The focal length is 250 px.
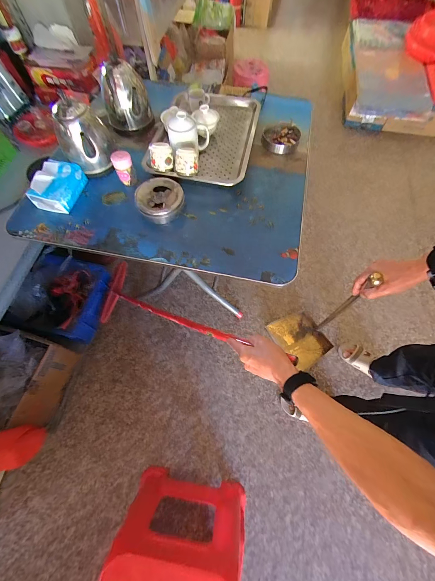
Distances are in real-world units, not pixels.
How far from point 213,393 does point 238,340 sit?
2.190ft

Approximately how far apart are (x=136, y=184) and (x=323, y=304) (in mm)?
1066

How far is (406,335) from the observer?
1231 mm

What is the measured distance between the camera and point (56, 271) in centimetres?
113.6

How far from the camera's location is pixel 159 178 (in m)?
0.653

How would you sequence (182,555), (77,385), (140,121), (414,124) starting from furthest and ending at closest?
(414,124)
(77,385)
(140,121)
(182,555)

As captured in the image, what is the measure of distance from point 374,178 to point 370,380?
4.422ft

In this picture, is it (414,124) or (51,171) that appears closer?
(51,171)

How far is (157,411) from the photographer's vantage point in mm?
1101

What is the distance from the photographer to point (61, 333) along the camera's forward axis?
1042 millimetres

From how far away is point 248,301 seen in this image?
1.323 meters

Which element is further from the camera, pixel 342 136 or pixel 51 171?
pixel 342 136

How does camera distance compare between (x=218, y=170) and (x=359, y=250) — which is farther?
(x=359, y=250)

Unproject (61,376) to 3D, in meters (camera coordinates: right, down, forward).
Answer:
(-0.644, 0.356, 1.021)

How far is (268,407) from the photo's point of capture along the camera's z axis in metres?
1.129

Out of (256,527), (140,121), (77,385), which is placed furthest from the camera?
(77,385)

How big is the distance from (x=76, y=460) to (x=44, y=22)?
1766 mm

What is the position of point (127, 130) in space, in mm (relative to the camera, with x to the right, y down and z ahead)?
(-292, -521, 805)

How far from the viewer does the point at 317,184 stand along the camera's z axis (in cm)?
162.6

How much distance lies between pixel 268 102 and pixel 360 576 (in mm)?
1592

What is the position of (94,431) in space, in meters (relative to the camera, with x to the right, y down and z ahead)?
(-0.535, 0.610, 1.074)

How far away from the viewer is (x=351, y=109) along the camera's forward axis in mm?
1764

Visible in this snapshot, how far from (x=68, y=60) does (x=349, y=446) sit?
1.531 m
